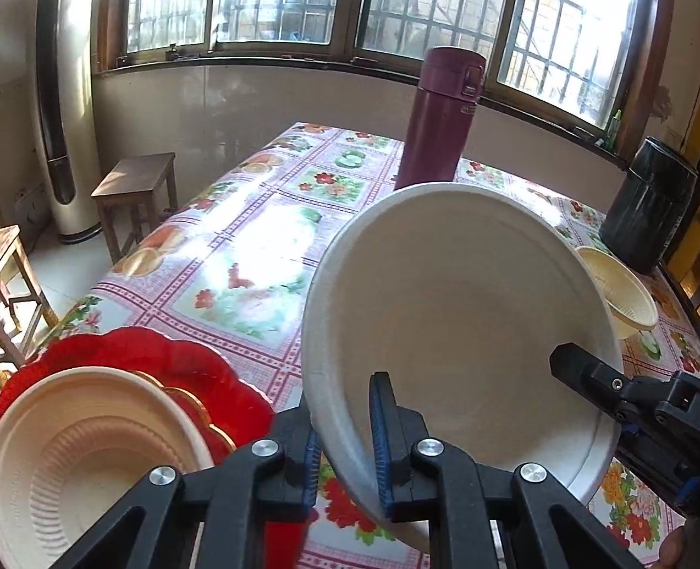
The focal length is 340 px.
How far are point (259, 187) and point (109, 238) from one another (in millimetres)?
1012

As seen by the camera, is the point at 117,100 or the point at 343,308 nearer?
the point at 343,308

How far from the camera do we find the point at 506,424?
0.465 ft

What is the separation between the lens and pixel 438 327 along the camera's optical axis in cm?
15.5

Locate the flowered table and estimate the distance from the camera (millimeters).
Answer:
(253, 242), 337 millimeters

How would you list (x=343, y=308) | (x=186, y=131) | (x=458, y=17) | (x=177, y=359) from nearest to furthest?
1. (x=343, y=308)
2. (x=177, y=359)
3. (x=458, y=17)
4. (x=186, y=131)

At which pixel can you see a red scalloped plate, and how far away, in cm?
[154, 357], 17.6 cm

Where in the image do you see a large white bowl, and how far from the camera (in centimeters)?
(462, 308), 15.9 centimeters

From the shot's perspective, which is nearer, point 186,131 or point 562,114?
point 562,114

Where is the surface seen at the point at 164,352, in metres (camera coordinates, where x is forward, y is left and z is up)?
(0.178, 0.111, -0.040)

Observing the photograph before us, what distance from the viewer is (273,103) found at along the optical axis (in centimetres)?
124.1

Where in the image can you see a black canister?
(643, 214)

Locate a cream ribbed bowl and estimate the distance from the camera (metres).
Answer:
(82, 462), 0.134 metres

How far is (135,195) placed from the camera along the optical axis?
95.2cm

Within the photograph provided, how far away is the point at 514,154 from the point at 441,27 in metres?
0.64

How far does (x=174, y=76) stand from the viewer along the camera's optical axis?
119.8cm

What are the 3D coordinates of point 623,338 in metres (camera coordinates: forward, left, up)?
(0.291, -0.315, -0.058)

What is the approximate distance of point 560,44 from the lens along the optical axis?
99.5cm

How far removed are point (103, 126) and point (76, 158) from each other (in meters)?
0.31

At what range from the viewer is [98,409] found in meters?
0.14

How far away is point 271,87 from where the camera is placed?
1.20 meters

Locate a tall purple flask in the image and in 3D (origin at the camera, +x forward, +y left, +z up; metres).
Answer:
[440, 121], at (0.288, -0.086, 0.155)

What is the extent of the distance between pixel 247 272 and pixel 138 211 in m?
1.40
